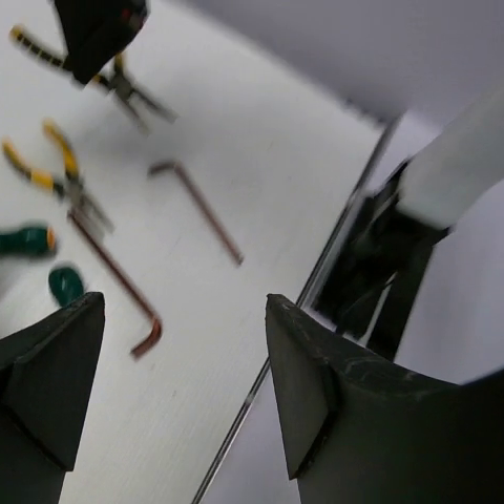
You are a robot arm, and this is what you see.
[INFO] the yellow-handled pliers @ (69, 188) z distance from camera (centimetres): 48
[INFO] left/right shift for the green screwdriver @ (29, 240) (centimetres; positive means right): -17
